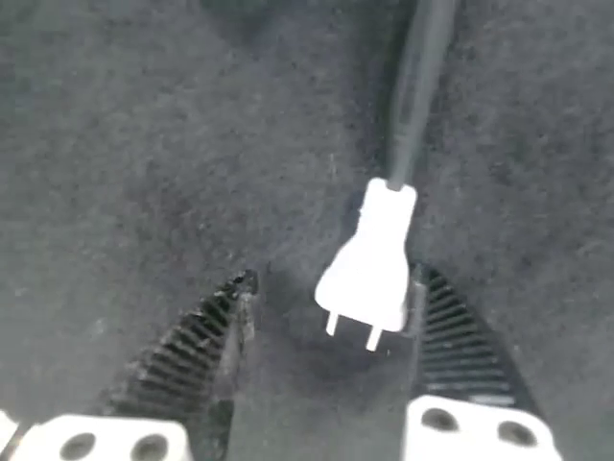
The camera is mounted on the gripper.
Of the surface at (73, 248) and the surface at (216, 56), the one sitting further away is the surface at (73, 248).
The small white two-prong plug seen at (369, 279) and the prongs seen at (371, 335) are 2.8 cm apart.
Along the camera's viewing axis, the small white two-prong plug seen at (369, 279) is 11.3 cm out.
